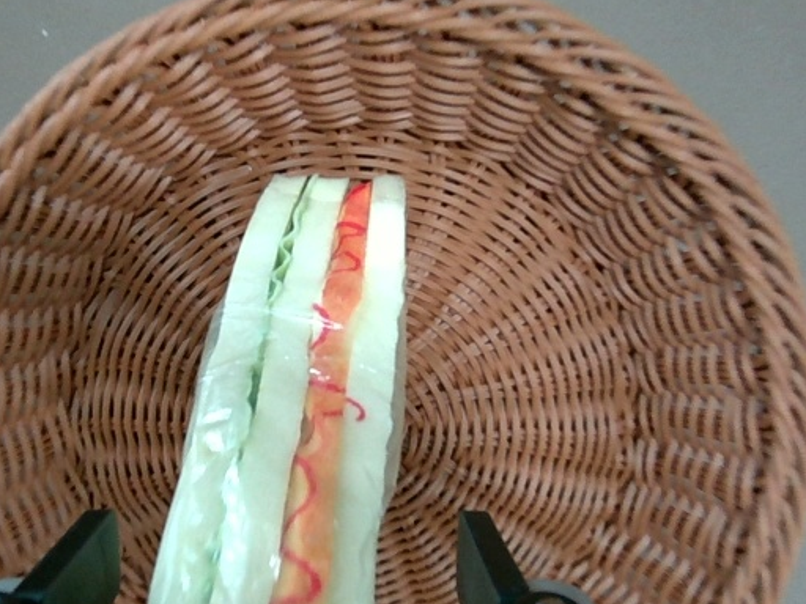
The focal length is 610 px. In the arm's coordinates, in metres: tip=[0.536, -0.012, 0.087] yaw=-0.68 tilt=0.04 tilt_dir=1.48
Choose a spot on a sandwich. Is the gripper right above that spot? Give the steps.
Sandwich: pixel (303, 447)
Spot straight below the gripper: (292, 524)
Gap right in the image ~ 0.004 m
Gap up in the image ~ 0.027 m
Image right, in the arm's axes = (cos(yaw), sin(yaw)) = (cos(-0.68), sin(-0.68)) = (0.778, -0.629)
Image up, in the arm's axes = (-sin(yaw), cos(yaw)) = (0.629, 0.778)
Move = gap right * image right + gap up * image up = 0.004 * (0.778, -0.629) + 0.027 * (0.629, 0.778) = (0.020, 0.018) m
Target = tip + move = (0.536, -0.012) + (0.020, 0.018) = (0.556, 0.006) m
Distance to move = sqrt(0.020**2 + 0.018**2) = 0.027 m
Lined up (within 0.02 m)? 0.027 >= 0.02, so no
